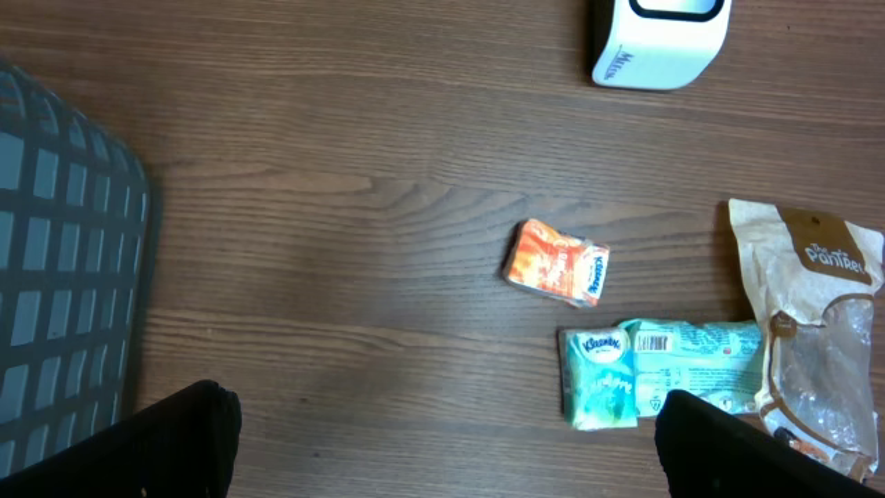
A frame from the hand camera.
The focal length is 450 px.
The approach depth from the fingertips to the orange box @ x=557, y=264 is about 0.239 meters.
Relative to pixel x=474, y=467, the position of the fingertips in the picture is higher.
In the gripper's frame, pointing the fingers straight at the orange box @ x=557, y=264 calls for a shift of 0.088 meters to the right and 0.092 meters down.
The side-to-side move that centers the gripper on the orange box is 0.088 meters to the right.
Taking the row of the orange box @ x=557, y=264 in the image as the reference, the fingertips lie below it.
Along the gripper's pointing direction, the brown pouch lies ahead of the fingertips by 0.248 meters.
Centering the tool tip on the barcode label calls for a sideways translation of 0.166 meters to the right.
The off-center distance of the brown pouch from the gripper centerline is 0.292 meters to the right.
